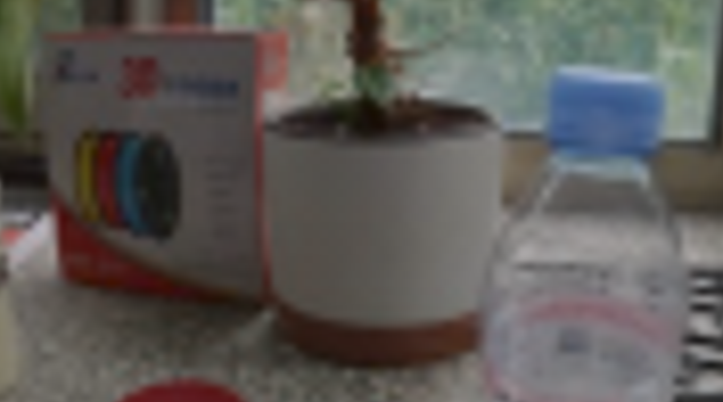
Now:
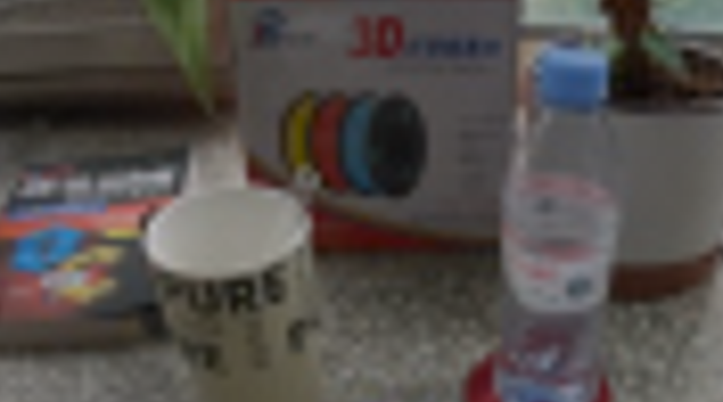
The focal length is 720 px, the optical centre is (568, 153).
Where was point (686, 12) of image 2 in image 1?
hidden
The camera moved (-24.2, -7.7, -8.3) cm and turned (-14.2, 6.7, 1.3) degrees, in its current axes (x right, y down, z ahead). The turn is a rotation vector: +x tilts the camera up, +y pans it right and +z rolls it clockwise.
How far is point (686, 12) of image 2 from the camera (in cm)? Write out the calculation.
Match in image 1: hidden, so can't triangulate
Depth by eye ≈ 90.8 cm
